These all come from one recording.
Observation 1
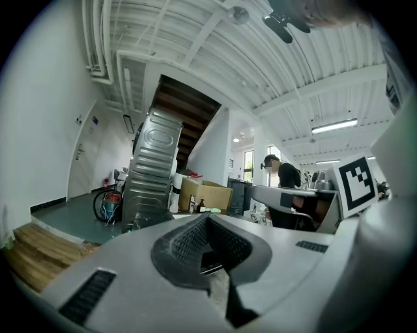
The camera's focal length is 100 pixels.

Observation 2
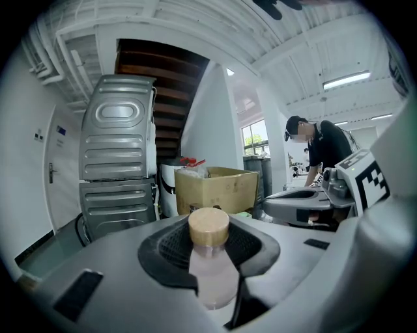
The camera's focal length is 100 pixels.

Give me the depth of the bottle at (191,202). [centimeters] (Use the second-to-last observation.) 95 cm
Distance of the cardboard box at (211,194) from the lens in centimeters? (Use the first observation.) 114 cm
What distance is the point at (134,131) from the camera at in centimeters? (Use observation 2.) 54 cm
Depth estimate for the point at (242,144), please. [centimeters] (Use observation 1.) 368 cm
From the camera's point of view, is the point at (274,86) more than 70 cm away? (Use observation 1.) yes
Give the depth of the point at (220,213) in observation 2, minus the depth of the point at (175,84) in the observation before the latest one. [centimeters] -132 cm
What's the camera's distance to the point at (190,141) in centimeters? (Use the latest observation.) 181 cm
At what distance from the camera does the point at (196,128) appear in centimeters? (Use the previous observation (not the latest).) 214 cm
